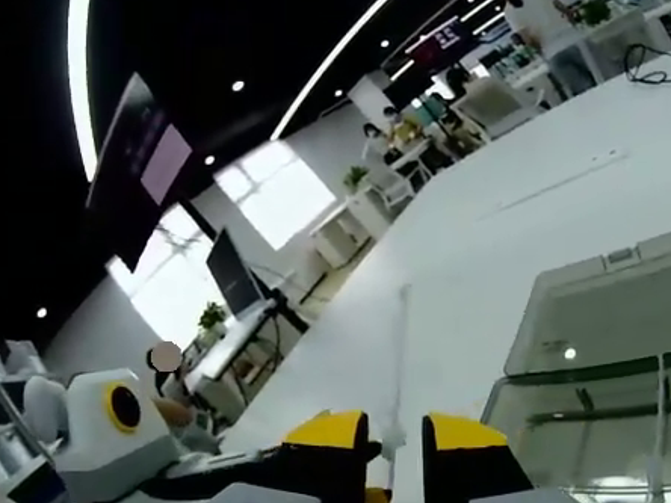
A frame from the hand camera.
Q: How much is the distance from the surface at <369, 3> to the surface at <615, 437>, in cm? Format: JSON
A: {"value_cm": 489.9}
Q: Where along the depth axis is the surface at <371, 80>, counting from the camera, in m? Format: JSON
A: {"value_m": 5.204}
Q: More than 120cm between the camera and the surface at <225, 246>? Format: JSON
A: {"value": false}
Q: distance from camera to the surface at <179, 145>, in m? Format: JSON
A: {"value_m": 0.707}
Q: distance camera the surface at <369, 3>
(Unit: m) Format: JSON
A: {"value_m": 3.459}
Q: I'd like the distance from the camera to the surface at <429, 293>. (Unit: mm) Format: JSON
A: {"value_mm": 444}
